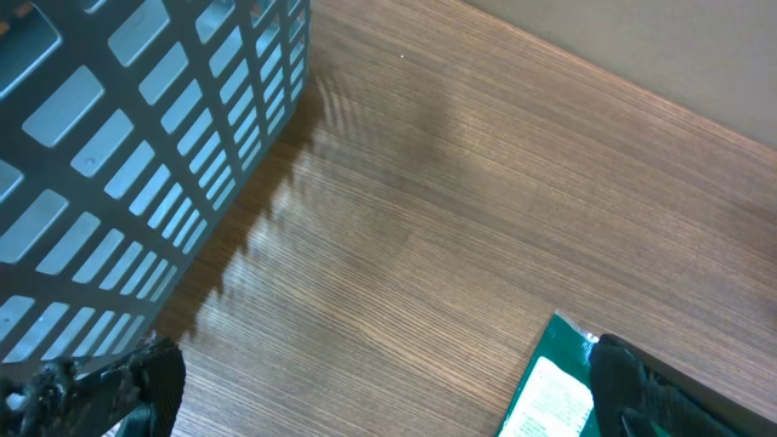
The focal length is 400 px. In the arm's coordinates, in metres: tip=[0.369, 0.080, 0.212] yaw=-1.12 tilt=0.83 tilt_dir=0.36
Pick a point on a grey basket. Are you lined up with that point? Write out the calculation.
Grey basket: pixel (152, 85)
Going straight down, the gripper lands at: (355, 368)
Gap right in the picture ≈ -0.093 m
Gap up in the picture ≈ 0.103 m
Picture right, in the arm's axes = (cos(yaw), sin(yaw)) = (cos(-1.12), sin(-1.12)) = (0.436, -0.900)
Picture up, in the arm's axes = (-sin(yaw), cos(yaw)) = (0.900, 0.436)
Move = gap right * picture right + gap up * picture up = -0.093 * (0.436, -0.900) + 0.103 * (0.900, 0.436) = (0.052, 0.129) m
Target = tip + move = (0.369, 0.080) + (0.052, 0.129) = (0.421, 0.209) m
Length of the move = sqrt(0.052^2 + 0.129^2) = 0.139 m
Lined up (within 0.02 m)? 0.139 >= 0.02, so no
